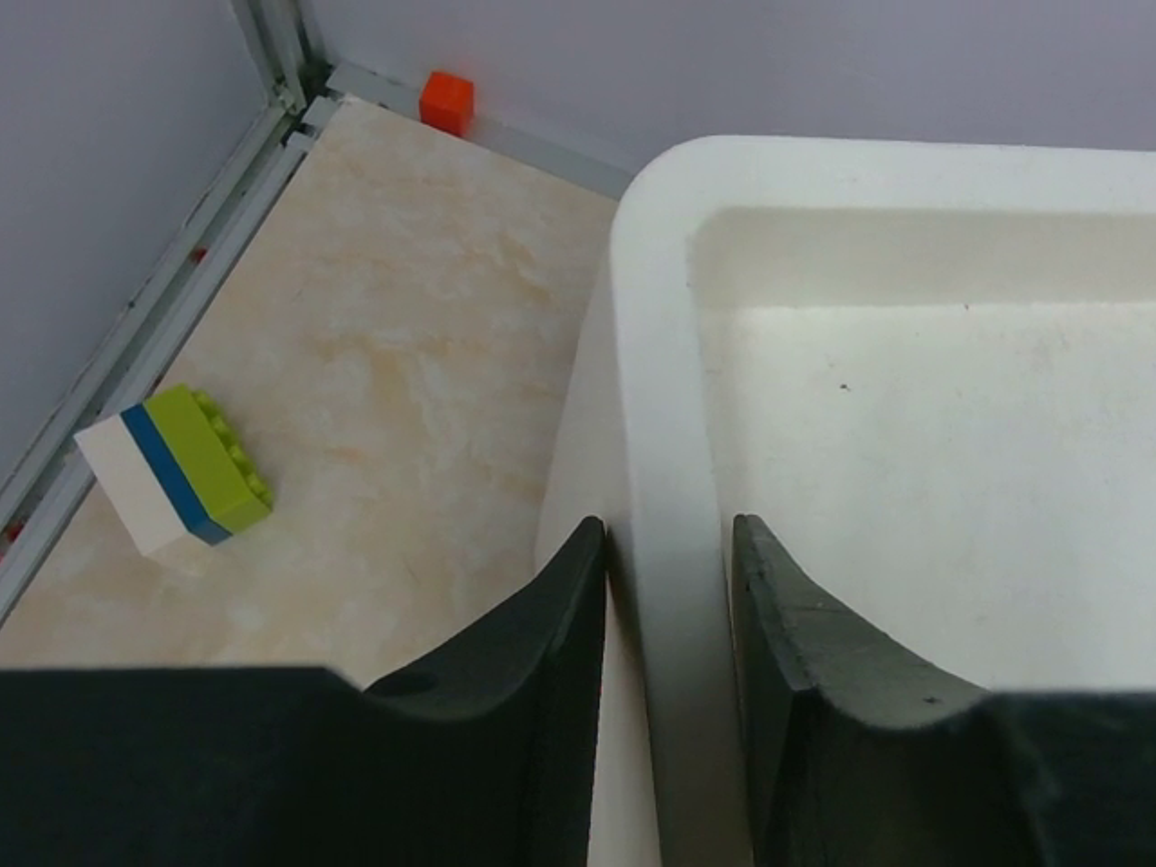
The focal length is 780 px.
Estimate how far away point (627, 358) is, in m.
0.128
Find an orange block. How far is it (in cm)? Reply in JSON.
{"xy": [445, 103], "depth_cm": 45.6}
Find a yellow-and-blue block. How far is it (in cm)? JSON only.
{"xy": [168, 461], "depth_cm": 33.5}
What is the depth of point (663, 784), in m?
0.114
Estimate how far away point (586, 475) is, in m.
0.158
